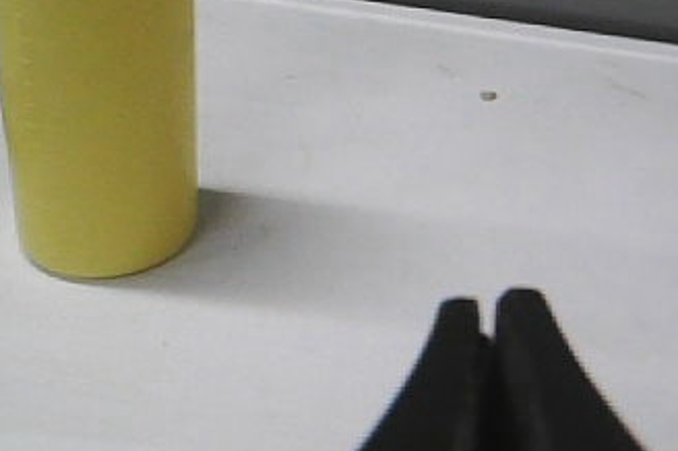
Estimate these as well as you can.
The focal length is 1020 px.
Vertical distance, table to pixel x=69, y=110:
7 cm
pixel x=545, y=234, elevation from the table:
0 cm
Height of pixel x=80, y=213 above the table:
3 cm
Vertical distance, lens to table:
25 cm
